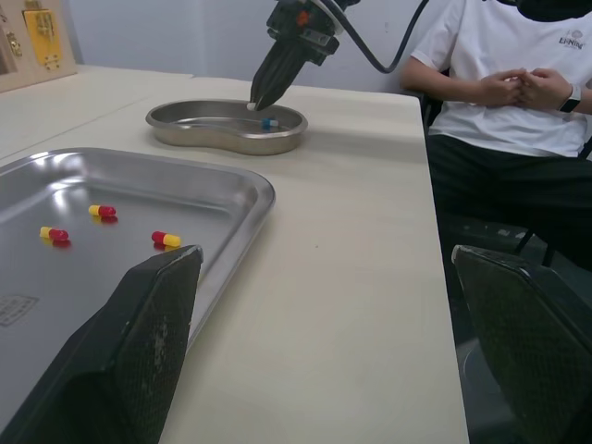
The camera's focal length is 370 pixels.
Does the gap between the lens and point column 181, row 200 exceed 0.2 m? yes
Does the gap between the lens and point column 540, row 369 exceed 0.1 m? no
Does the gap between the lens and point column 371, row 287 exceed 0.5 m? no
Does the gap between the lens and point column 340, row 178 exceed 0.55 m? no
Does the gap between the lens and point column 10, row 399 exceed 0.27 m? no
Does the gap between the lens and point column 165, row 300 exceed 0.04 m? yes
